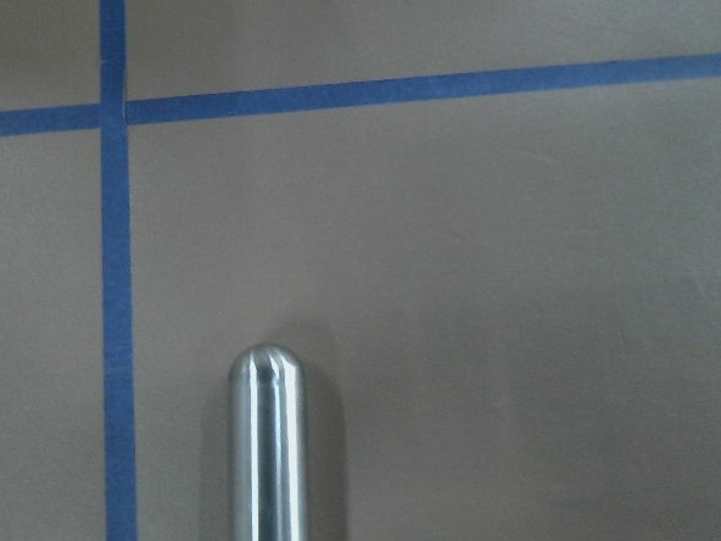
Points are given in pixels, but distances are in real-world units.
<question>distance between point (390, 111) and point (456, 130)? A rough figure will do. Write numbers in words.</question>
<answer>One inch.</answer>
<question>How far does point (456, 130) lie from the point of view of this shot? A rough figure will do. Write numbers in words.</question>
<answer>Eight inches.</answer>
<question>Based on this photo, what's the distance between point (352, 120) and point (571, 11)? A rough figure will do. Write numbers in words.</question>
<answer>Four inches.</answer>
